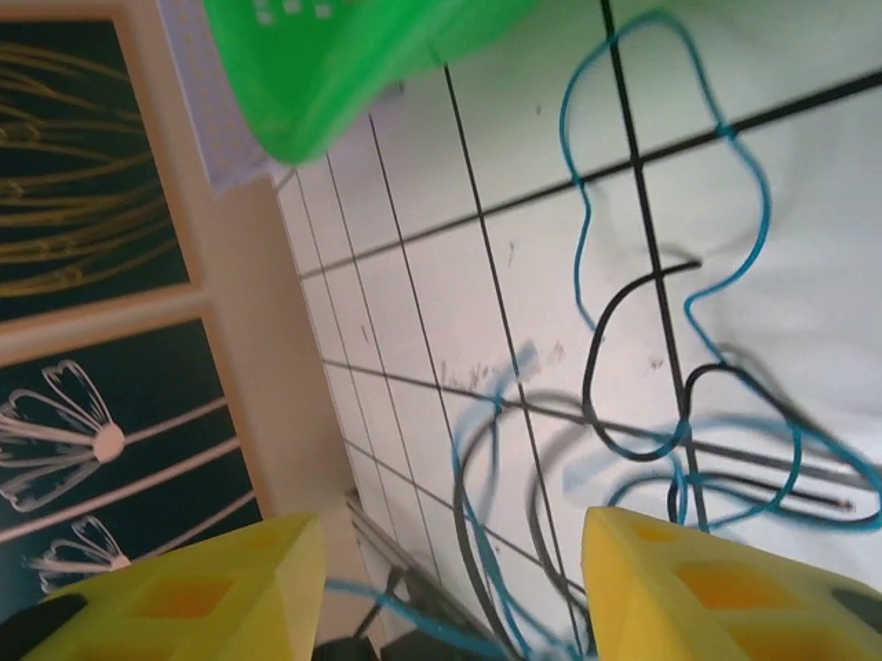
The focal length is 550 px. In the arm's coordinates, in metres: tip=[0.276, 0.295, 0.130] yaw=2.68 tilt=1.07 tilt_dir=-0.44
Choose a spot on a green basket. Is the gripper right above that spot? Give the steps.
Green basket: at (273, 37)
Going straight down, the gripper lands at: (838, 361)
Offset right in the picture ≈ -0.190 m
Offset up in the picture ≈ 0.082 m
Picture right, in the arm's axes = (cos(yaw), sin(yaw)) = (cos(2.68), sin(2.68)) = (-0.895, 0.445)
Picture up, in the arm's axes = (-sin(yaw), cos(yaw)) = (-0.445, -0.895)
Move = offset right * picture right + offset up * picture up = -0.190 * (-0.895, 0.445) + 0.082 * (-0.445, -0.895) = (0.134, -0.158) m
Target = tip + move = (0.276, 0.295) + (0.134, -0.158) = (0.410, 0.137) m
Length of the move = sqrt(0.134^2 + (-0.158)^2) = 0.207 m
Lined up (within 0.02 m)? 0.207 >= 0.02, so no
